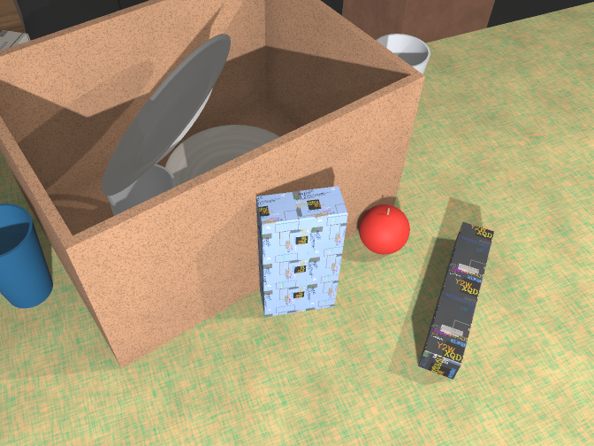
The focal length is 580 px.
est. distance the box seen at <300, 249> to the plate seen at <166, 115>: 24.4 cm
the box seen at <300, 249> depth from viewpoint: 59.3 cm
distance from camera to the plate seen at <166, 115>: 69.5 cm
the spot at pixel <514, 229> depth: 77.9 cm
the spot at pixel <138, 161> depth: 67.0 cm
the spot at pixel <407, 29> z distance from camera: 198.1 cm
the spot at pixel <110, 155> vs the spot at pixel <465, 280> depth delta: 13.3 cm
